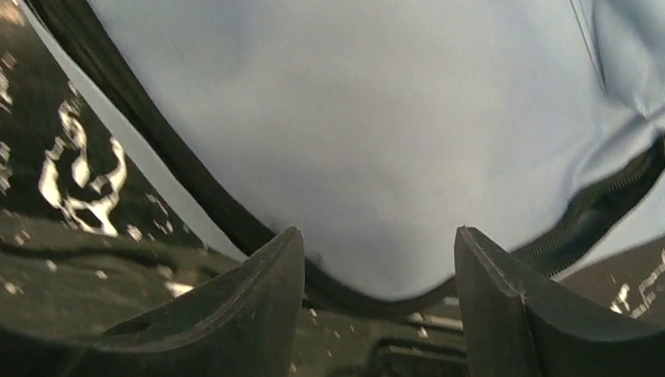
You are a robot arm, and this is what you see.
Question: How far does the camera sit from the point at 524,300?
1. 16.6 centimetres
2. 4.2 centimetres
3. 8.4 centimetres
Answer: 3. 8.4 centimetres

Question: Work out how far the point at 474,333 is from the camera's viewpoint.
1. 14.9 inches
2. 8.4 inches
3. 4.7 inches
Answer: 3. 4.7 inches

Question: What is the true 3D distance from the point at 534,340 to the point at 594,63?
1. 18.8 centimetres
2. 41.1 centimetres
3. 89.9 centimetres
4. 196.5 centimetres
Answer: 1. 18.8 centimetres

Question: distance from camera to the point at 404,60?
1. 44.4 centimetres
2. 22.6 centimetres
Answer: 2. 22.6 centimetres

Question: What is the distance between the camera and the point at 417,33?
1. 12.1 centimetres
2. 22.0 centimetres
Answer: 2. 22.0 centimetres

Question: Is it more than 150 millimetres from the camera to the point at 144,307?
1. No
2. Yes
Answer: 2. Yes

